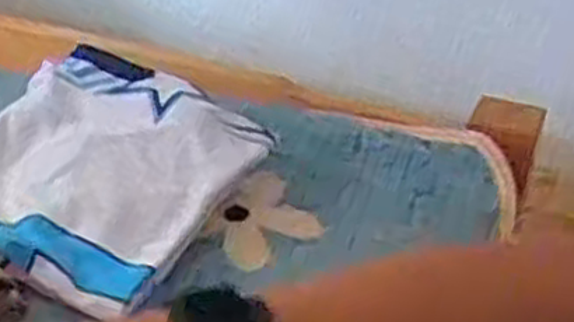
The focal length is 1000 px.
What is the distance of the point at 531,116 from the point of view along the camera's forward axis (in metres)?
1.122

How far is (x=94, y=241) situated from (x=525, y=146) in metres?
0.567

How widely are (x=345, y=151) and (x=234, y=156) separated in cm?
14.9

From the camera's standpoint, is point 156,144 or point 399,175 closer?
point 156,144

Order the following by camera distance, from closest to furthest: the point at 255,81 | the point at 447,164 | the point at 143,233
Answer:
the point at 143,233
the point at 447,164
the point at 255,81

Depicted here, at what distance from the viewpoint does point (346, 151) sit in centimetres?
99.3

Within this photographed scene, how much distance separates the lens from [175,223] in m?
0.820

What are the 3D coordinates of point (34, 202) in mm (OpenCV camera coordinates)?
(-197, 32, 776)

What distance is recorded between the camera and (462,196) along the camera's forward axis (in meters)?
0.939

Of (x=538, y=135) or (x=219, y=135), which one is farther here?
(x=538, y=135)

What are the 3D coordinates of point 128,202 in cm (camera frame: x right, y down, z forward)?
(-13.0, 3.4, 81.1)

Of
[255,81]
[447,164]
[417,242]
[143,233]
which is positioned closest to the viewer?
[143,233]

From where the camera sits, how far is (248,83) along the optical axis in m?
1.140

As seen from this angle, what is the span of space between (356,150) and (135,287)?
324 millimetres

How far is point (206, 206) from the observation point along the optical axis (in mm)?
851

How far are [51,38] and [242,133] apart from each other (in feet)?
1.312

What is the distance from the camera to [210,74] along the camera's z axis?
1.203 m

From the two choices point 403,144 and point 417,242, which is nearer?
point 417,242

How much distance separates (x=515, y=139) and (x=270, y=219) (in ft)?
1.252

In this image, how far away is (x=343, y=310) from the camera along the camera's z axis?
822mm

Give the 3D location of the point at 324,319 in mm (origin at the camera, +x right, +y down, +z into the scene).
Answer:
(31, 131, 822)

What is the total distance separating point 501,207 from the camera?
93.2 cm

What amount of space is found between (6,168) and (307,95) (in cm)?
39.3
